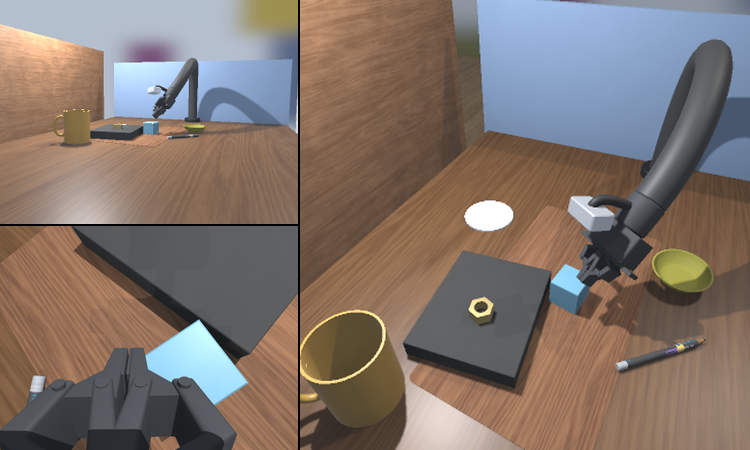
What depth does the camera see the cube at 197,362 at? (Unit: cm) Digits only. -> 11.5
Depth ordering question: the spot at 240,426 in front of the spot at 88,357 relative to the camera? -> yes
Let me check the distance from the cube at 197,362 to the spot at 240,426. (Unit: cm) Digits only. -> 7.5
What depth would a depth sensor at the camera report for the spot at 151,255? (Unit: cm) Digits only. -> 15.8
